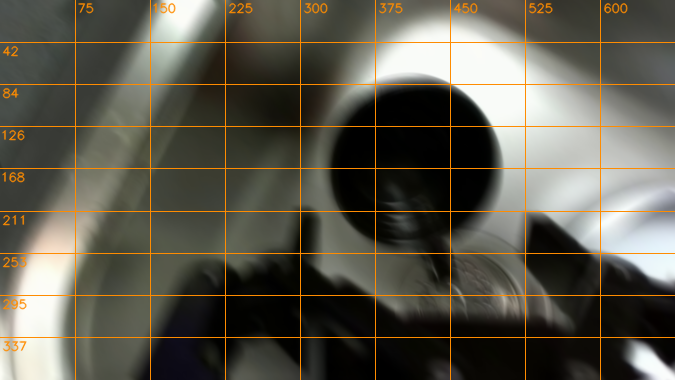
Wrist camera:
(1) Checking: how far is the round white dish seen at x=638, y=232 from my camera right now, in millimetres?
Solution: 283 millimeters.
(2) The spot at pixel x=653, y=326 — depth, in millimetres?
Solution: 113 millimeters.
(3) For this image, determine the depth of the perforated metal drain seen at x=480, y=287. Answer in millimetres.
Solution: 299 millimeters.
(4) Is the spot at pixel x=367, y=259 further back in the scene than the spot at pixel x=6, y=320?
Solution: Yes.
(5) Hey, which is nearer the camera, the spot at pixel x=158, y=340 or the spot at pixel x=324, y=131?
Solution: The spot at pixel x=158, y=340.
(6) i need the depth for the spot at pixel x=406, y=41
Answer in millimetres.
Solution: 288 millimeters.
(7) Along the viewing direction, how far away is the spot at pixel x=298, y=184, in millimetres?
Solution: 303 millimeters.
